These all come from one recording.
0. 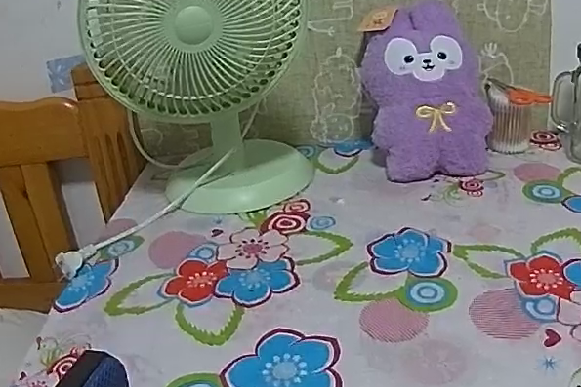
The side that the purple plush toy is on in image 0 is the right.
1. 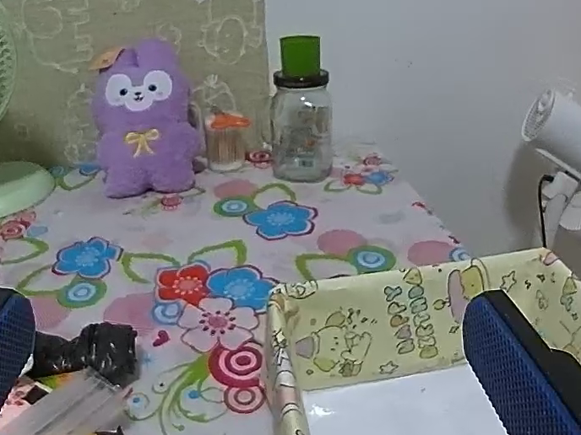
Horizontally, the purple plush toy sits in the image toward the left.
